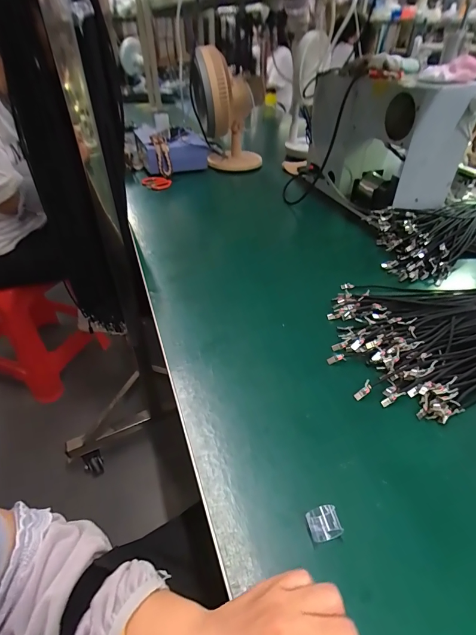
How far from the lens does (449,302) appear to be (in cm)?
55.0

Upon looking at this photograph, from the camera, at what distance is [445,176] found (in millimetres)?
729

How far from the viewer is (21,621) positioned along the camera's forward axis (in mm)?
241

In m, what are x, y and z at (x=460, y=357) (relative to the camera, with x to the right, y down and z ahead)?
(0.302, 0.054, 0.458)

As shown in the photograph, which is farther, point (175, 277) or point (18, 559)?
point (175, 277)

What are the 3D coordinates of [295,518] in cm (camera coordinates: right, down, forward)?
(5.4, 19.1, 32.1)

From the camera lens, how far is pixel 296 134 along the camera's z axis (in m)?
1.289

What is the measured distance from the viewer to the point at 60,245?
1.005 metres

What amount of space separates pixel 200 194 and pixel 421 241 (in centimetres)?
68.7

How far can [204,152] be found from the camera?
1.089m

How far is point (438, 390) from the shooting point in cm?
41.5

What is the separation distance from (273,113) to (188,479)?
79.55 inches

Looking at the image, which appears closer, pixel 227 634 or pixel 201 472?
pixel 227 634

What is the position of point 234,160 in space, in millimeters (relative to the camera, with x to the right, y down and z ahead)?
(-13, -527, 1130)

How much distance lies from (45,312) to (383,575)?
1.438 m

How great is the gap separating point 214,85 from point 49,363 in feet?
3.728

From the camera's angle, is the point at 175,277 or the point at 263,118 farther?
the point at 263,118

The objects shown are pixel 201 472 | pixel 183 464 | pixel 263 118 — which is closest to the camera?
pixel 201 472

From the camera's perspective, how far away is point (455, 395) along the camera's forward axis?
0.408m

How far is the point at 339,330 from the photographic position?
52.4 cm

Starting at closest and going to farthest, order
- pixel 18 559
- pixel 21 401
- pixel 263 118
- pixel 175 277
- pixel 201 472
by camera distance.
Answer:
pixel 18 559
pixel 201 472
pixel 175 277
pixel 21 401
pixel 263 118

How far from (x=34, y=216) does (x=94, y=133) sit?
0.600 m
